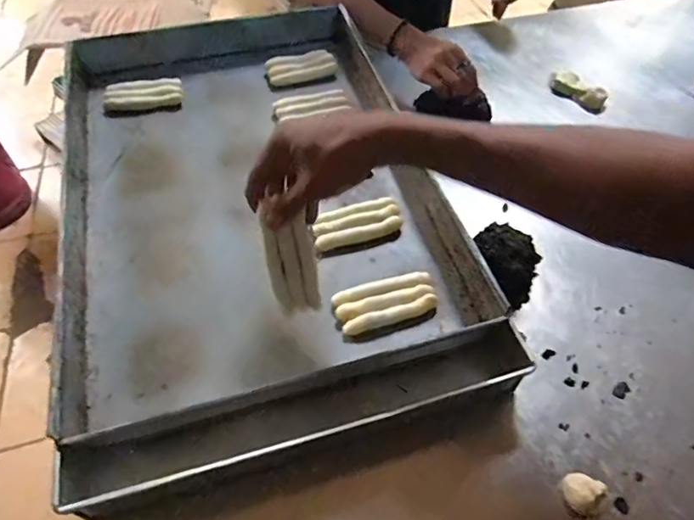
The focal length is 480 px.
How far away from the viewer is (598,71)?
86.2 centimetres

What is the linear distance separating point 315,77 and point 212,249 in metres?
0.33

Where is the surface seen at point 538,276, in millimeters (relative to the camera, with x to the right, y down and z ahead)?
(229, 19, 574)

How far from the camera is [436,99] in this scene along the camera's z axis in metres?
0.79

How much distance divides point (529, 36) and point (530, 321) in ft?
2.15

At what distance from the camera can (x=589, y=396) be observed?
1.576 feet

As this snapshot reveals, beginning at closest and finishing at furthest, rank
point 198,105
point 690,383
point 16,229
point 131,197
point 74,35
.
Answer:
1. point 690,383
2. point 131,197
3. point 198,105
4. point 74,35
5. point 16,229

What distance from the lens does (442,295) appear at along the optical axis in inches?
20.90

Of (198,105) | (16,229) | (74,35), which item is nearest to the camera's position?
(198,105)

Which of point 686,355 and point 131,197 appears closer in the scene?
point 686,355

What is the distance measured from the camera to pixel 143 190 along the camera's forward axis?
0.61 meters

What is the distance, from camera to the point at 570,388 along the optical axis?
1.593 ft

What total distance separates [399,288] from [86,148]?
0.45 m

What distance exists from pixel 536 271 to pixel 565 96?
0.40 metres

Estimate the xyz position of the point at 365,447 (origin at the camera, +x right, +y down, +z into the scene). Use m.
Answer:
(0.018, 0.176, 0.457)

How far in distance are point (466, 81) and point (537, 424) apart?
492 millimetres

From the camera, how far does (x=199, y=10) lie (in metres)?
1.38

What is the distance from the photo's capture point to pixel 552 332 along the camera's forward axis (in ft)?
1.73

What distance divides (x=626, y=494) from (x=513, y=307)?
0.21m

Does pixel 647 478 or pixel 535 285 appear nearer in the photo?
pixel 647 478

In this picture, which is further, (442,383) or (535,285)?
(535,285)

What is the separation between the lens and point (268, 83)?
2.432 feet

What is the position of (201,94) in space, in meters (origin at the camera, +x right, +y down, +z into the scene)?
(-0.220, -0.251, 0.730)
